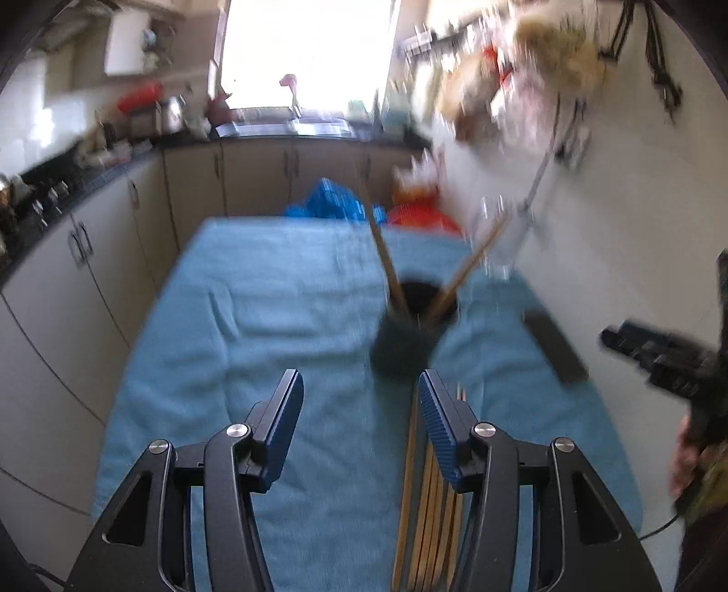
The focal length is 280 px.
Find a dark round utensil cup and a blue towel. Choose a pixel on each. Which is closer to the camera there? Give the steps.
Dark round utensil cup: pixel (403, 346), depth ~ 28.0 cm
Blue towel: pixel (259, 298), depth ~ 38.8 cm
Depths: 28.0 < 38.8
Closer: dark round utensil cup
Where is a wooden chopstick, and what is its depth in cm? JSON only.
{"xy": [413, 412], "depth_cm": 29.2}
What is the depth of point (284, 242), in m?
0.51
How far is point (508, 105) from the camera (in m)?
0.52
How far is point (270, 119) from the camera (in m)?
1.46
